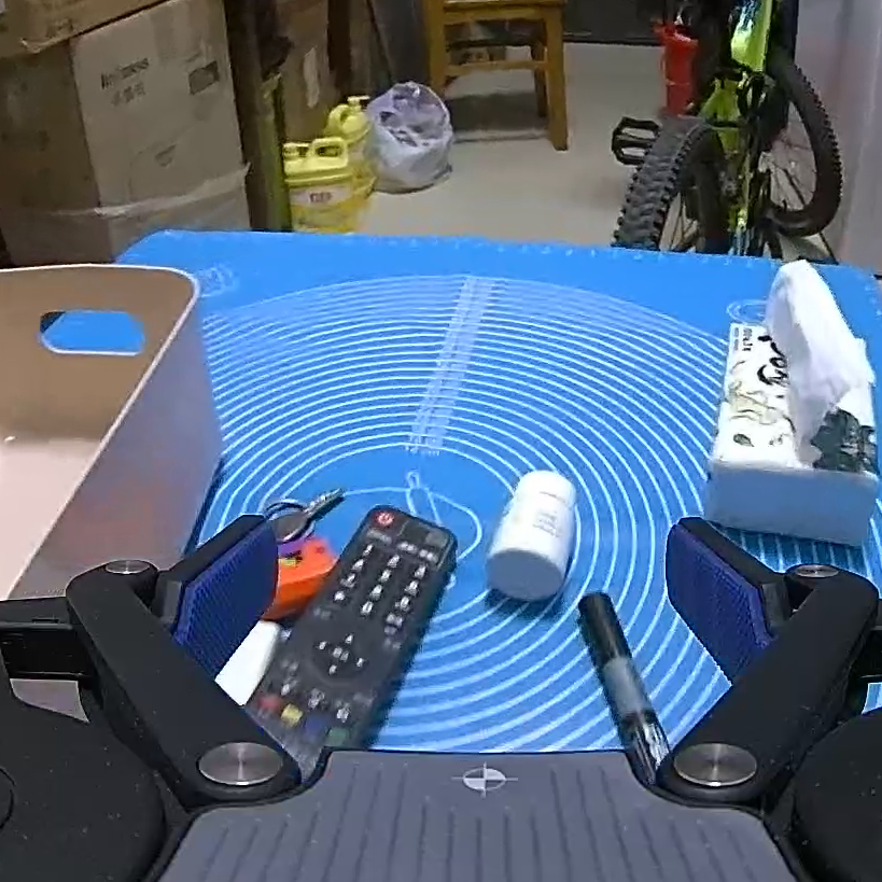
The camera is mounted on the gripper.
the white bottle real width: 4.0 centimetres
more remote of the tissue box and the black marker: the tissue box
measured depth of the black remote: 35.5 centimetres
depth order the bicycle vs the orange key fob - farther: the bicycle
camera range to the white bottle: 37.2 centimetres
